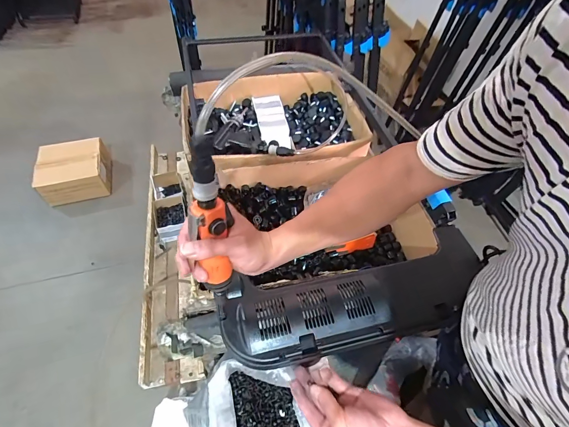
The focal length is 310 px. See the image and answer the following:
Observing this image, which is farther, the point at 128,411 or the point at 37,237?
the point at 37,237

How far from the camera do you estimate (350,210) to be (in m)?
0.418

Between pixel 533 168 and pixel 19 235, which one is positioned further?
pixel 19 235

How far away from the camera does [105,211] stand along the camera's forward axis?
1774 mm

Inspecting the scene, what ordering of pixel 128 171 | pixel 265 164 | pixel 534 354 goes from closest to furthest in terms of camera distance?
pixel 534 354 < pixel 265 164 < pixel 128 171

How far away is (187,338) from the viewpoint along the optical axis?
0.509 m

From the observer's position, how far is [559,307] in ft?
0.832

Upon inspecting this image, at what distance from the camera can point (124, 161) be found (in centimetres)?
201.9

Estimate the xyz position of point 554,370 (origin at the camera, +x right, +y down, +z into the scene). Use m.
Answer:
(0.209, 0.122, 0.245)

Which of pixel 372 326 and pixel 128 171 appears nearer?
pixel 372 326

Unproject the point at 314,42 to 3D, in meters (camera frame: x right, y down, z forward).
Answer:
(0.117, -0.669, 1.241)

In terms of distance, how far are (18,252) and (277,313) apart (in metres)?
1.785

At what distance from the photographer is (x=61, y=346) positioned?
120.7 cm

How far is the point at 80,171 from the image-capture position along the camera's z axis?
1.735m

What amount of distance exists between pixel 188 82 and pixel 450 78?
6.266 ft

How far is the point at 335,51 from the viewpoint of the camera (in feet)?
4.271

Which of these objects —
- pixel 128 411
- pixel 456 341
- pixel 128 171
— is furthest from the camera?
pixel 128 171

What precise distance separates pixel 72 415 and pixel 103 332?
0.298 meters

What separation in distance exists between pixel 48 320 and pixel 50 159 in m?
0.934

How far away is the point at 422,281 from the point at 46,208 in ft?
6.506

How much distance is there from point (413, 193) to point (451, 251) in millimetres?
242

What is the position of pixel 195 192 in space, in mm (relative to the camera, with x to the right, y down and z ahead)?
(-90, -21, 317)

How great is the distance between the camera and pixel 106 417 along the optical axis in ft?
3.772
